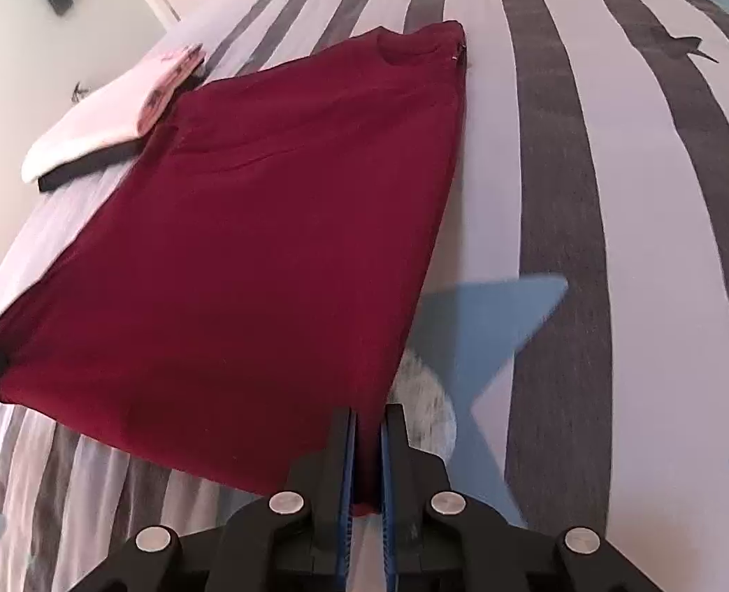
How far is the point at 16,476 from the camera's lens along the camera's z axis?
0.777 feet

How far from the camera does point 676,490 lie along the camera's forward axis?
113 mm

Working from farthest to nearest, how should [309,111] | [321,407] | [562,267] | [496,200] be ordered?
[309,111]
[496,200]
[562,267]
[321,407]

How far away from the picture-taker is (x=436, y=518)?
6.8 centimetres

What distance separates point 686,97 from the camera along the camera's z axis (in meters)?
0.200

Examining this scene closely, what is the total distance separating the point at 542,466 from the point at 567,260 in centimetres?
9.1

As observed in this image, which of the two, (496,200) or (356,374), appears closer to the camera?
(356,374)

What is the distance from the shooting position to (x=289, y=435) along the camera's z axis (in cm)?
14.5

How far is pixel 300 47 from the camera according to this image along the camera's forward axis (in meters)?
0.404

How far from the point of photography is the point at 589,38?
0.856 feet

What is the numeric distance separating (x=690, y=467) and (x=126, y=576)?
0.561ft

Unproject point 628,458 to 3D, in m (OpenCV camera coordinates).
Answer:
(0.096, 0.059, 0.127)

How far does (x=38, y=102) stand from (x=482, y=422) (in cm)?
220.5

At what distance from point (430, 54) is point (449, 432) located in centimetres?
26.2

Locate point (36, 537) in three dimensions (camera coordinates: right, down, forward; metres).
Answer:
(-0.231, 0.169, 0.200)

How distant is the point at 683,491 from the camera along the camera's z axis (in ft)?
0.366

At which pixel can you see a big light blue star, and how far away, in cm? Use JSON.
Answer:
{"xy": [477, 339], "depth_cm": 17.4}

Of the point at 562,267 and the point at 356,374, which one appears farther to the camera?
the point at 562,267
